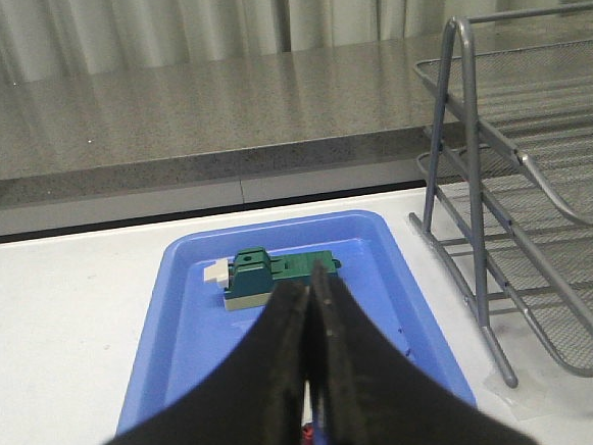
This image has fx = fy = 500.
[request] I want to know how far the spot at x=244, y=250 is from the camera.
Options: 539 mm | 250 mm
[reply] 539 mm
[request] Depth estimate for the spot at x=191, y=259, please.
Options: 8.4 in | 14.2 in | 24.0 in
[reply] 24.0 in
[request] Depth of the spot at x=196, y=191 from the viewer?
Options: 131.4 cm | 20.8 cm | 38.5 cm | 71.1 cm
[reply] 71.1 cm
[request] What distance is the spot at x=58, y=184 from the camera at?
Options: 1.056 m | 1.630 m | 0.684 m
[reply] 0.684 m
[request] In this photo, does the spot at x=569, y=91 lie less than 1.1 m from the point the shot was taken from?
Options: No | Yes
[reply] Yes
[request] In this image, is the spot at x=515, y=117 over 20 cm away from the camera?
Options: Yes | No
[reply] Yes
